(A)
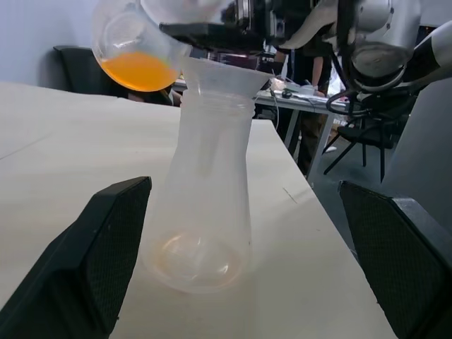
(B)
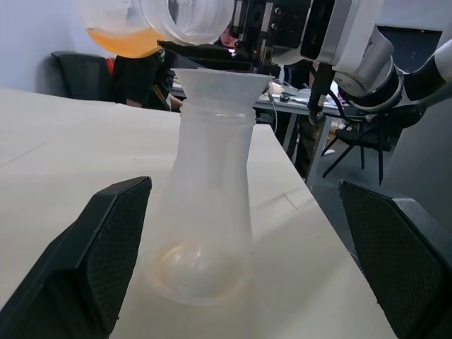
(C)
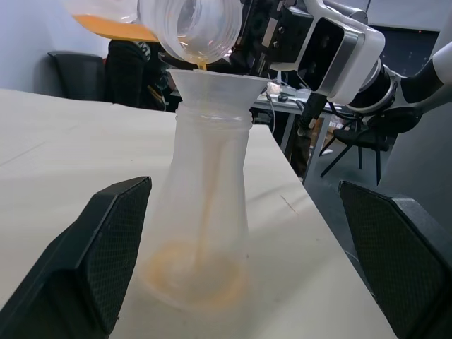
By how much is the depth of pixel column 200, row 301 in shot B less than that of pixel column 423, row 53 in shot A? 15.4 centimeters.
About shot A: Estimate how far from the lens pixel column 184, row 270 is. 19.5 centimeters.
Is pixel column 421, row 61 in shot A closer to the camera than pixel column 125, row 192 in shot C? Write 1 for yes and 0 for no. 0
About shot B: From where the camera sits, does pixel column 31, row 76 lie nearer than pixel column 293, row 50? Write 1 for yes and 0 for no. 0
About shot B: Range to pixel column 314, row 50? 17.3 centimeters.
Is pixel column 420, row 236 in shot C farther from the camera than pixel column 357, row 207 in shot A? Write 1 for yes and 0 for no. 0
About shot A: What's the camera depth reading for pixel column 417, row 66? 33.8 centimeters.
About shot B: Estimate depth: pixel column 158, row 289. 18.0 centimeters.
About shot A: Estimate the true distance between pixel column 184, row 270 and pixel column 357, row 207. 14.0 centimeters.
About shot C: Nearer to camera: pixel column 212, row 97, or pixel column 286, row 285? Pixel column 212, row 97.
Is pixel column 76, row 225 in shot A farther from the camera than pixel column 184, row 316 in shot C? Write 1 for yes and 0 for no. 0
